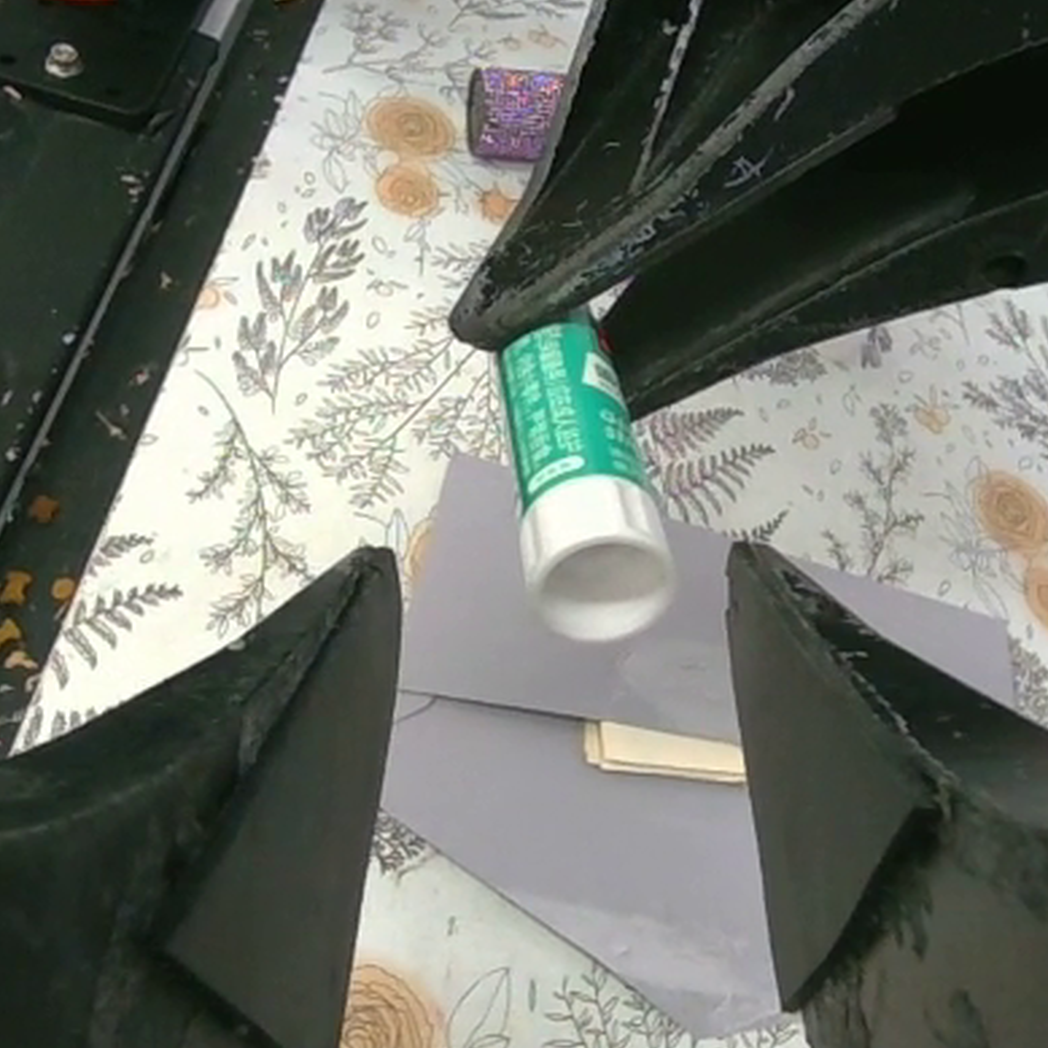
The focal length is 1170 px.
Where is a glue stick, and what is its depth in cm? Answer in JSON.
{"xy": [599, 561], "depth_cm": 14.9}
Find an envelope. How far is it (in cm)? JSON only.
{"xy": [623, 858], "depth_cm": 34.6}
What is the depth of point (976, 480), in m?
0.49
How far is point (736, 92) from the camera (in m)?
0.18
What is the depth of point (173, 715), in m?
0.09
